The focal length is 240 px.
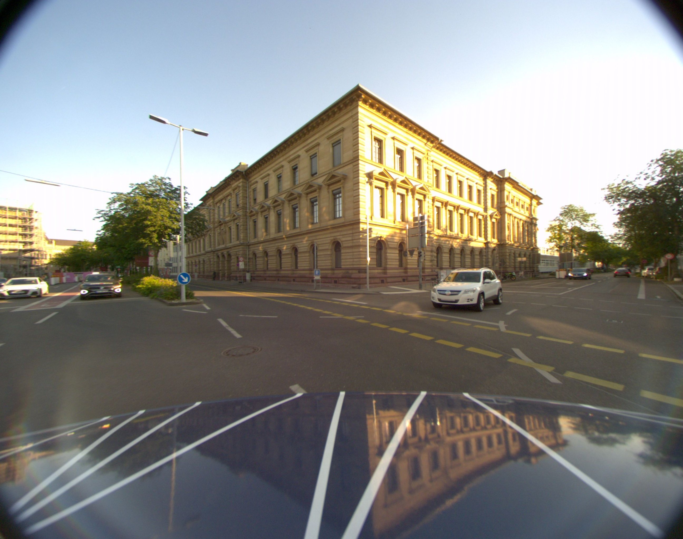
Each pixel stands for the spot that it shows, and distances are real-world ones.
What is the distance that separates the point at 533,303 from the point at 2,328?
20531mm

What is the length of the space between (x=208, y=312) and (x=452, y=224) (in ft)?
98.5

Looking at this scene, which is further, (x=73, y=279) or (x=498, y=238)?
(x=73, y=279)

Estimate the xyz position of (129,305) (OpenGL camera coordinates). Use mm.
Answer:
(-11222, -1735, -12617)

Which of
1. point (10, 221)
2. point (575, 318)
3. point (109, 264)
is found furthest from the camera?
point (109, 264)

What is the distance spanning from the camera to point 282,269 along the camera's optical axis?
2987 cm

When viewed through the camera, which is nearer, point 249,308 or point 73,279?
point 249,308

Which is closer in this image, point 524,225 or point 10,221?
point 524,225

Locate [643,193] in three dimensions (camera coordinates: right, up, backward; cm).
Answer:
(3326, 866, -2649)

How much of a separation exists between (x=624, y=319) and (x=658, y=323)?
717 millimetres

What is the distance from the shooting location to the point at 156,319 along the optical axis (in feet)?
28.1

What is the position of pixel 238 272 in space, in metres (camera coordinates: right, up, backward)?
(-15.94, -0.01, -36.63)

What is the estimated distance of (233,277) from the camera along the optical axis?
37.6 m

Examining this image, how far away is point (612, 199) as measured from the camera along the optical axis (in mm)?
27985

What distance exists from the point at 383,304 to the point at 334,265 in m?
11.6

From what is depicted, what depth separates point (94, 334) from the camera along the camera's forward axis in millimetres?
6647

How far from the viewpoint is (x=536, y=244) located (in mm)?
50245

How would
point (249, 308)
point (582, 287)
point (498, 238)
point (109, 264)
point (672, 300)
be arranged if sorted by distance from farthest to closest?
point (109, 264) > point (498, 238) > point (582, 287) > point (672, 300) > point (249, 308)

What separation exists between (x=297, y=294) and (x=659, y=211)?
40.1 meters

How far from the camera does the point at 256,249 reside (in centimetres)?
3408

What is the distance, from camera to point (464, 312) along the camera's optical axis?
9.38m

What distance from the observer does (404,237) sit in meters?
23.7

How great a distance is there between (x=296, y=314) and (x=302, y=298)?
249 inches
